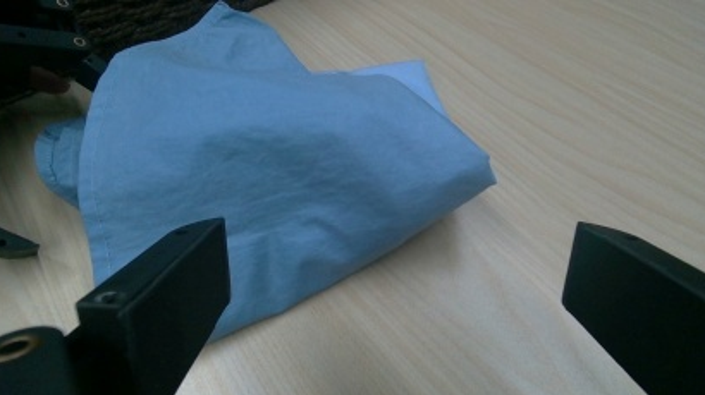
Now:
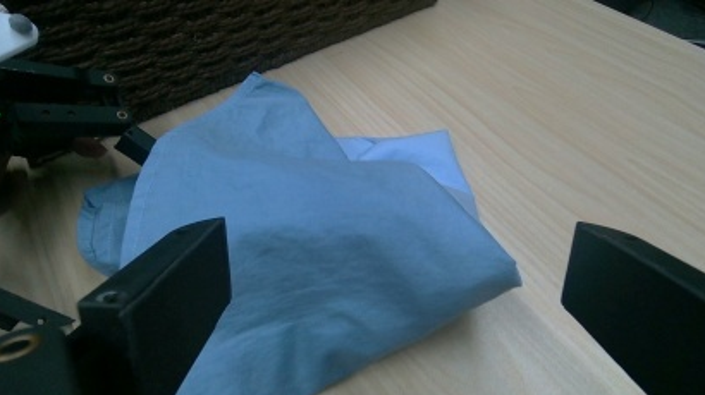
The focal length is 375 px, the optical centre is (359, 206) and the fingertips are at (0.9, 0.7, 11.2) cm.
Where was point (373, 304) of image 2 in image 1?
[346, 208]
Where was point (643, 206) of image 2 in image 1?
[620, 127]
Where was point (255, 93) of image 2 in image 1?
[222, 23]
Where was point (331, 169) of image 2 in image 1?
[301, 80]
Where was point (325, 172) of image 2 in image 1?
[293, 79]
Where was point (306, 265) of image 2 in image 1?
[275, 168]
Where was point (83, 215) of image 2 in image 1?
[41, 140]
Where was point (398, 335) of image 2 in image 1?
[373, 240]
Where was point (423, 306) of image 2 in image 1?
[397, 205]
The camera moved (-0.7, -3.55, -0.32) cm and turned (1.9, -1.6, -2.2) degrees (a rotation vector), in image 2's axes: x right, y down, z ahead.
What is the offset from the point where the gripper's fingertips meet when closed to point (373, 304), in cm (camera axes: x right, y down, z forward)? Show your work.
In image 1: (346, 208)
Lens distortion: small
With the camera's turn undone = (346, 208) rotated by (-1.9, 1.6, 2.2) degrees = (356, 220)
Shift in y = 220 - 304 = -84 px
Pixels from centre = 220 - 206 = 14 px
Depth = (focal length · move down - pixels from centre · move ahead) / shift = (375 · (-3.55) - 14 · (-0.32)) / (-84) = (-1331.25 - (-4.48)) / (-84) = -1326.77 / (-84) = 15.8 cm
Right of the camera = (x - centre x) · depth / focal length = (373 - 359) · 15.8 / 375 = 0.6 cm
Down from the camera = (y - centre y) · depth / focal length = (304 - 206) · 15.8 / 375 = 4.1 cm
From the fingertips = (right, down, depth) - fingertips = (0.6, 4.1, 15.8) - (0.9, 0.7, 11.2) = (-0.3, 3.4, 4.6) cm
Is that point where the fingertips would close? no
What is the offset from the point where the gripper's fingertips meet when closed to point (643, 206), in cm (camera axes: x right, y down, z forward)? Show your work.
In image 1: (620, 127)
Lens distortion: small
With the camera's turn undone = (620, 127) rotated by (-1.9, 1.6, 2.2) degrees = (637, 149)
Shift in y = 149 - 206 = -57 px
Pixels from centre = 149 - 206 = -57 px
Depth = (focal length · move down - pixels from centre · move ahead) / shift = (375 · (-3.55) - (-57) · (-0.32)) / (-57) = (-1331.25 - 18.24) / (-57) = -1349.49 / (-57) = 23.7 cm
Right of the camera ≈ 18.2 cm
Down from the camera ≈ 0.1 cm
From the fingertips = (right, down, depth) - fingertips = (18.2, 0.1, 23.7) - (0.9, 0.7, 11.2) = (17.3, -0.6, 12.5) cm
Is that point where the fingertips would close? no
